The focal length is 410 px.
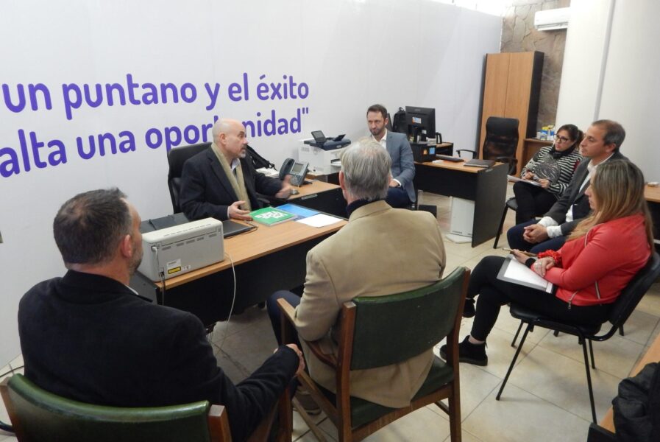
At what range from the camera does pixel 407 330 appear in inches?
50.8

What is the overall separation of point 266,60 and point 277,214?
202 centimetres

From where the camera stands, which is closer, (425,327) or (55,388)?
(55,388)

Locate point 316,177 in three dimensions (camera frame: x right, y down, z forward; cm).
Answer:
(-14, -44, 420)

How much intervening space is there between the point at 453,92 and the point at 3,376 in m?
6.23

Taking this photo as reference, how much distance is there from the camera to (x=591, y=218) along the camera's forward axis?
209cm

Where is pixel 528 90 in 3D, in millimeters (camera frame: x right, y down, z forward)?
(3116, -2048, 6438)

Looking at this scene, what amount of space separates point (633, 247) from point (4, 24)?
11.5ft

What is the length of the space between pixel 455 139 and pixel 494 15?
213cm

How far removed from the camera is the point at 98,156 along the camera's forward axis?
296 cm

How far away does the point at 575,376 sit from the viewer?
224cm

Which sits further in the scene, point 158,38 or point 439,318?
point 158,38

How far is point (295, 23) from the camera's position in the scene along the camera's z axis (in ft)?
13.3

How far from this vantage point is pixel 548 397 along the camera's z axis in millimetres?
2082

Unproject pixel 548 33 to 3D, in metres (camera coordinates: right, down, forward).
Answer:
(3.43, -2.94, 6.45)

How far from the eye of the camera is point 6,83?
8.05ft

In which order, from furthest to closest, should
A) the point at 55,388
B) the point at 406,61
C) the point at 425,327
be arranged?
1. the point at 406,61
2. the point at 425,327
3. the point at 55,388

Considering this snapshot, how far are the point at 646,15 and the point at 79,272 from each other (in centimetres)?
535

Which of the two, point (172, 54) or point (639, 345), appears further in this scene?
point (172, 54)

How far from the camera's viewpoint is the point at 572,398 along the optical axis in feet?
6.81

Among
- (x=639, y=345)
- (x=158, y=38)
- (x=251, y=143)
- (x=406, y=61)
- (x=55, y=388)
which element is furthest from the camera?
(x=406, y=61)

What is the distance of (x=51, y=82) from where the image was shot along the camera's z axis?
2.65 m

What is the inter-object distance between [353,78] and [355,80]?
0.11 feet
